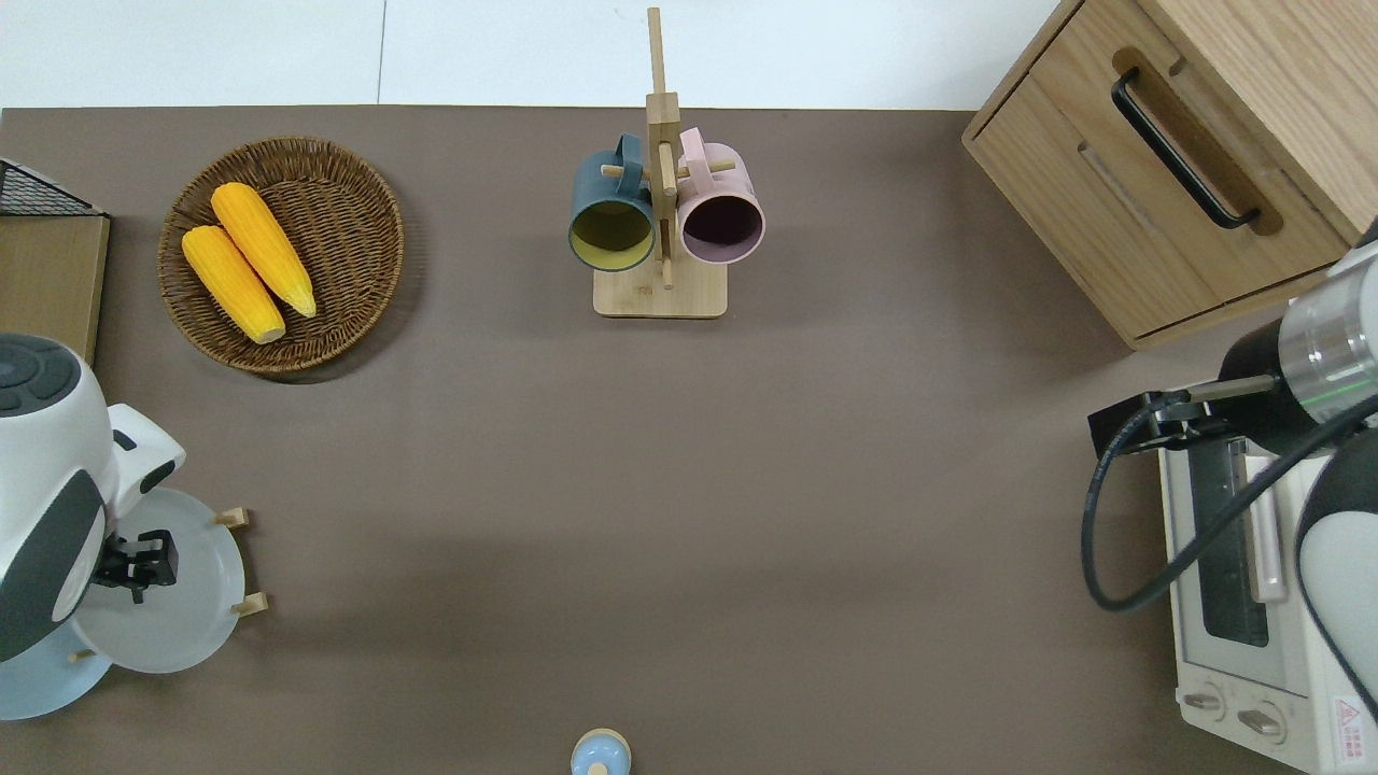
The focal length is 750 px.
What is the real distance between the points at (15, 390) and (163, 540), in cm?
25.7
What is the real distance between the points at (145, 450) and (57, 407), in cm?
16.0
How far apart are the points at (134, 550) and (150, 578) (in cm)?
5.4
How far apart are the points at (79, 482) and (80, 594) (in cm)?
7.2
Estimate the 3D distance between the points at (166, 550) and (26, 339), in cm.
25.8
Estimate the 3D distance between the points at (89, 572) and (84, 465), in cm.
6.6
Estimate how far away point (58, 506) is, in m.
0.42
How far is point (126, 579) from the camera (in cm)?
62.1
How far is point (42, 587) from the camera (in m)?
0.40
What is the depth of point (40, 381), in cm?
41.2
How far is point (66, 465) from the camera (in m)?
0.43
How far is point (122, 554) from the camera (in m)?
0.60
